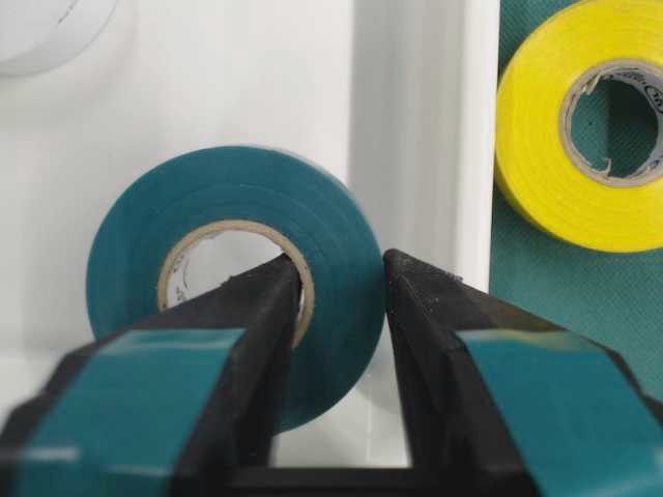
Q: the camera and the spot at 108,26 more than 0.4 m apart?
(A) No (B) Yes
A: A
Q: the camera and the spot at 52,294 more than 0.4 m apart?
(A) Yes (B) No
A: B
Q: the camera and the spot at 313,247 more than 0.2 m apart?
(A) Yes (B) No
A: B
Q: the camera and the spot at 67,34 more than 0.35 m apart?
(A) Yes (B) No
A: B
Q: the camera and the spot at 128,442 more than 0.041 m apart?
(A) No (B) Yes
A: B
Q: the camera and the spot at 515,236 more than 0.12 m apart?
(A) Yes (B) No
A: A
